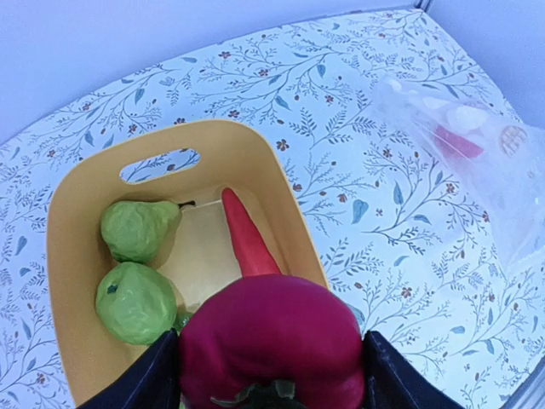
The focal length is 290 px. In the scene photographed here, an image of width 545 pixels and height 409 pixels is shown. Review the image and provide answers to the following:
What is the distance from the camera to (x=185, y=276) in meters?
0.299

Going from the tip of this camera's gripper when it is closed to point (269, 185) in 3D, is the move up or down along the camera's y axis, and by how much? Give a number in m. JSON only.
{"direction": "up", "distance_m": 0.066}

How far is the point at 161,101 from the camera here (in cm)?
38.5

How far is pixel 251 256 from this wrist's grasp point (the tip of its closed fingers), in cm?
18.4

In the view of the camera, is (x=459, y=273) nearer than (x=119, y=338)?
No

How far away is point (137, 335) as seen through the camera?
8.63 inches

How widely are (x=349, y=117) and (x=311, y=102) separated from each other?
58mm

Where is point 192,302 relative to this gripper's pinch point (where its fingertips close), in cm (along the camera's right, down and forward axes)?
(-8.3, 5.6, 19.5)

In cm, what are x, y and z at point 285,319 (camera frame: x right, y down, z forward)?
(0.5, 3.4, 7.8)

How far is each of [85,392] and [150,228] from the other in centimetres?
16.3

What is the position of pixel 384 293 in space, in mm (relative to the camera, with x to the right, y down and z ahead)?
(131, 106, 303)

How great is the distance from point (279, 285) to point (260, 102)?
0.341m

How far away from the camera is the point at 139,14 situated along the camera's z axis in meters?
0.330

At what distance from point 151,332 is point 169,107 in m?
0.296

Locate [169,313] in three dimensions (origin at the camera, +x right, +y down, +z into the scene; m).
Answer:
(-0.091, 0.101, 0.238)

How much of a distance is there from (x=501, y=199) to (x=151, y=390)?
0.489 metres

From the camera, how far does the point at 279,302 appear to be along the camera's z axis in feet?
0.271

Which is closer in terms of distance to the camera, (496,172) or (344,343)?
(344,343)

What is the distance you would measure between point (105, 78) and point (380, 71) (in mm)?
453

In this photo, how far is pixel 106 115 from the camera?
376mm

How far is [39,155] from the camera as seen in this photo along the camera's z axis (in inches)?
13.79

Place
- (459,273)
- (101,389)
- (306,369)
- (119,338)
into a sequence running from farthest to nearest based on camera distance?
(459,273)
(119,338)
(101,389)
(306,369)

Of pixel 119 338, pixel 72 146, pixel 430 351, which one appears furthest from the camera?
pixel 72 146

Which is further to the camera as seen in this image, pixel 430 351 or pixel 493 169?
pixel 493 169

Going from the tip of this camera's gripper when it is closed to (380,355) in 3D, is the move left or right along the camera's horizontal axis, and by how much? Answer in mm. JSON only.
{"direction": "right", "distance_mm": 33}

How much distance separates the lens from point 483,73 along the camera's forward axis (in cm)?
45.5

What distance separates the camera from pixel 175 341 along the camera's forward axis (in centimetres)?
8.9
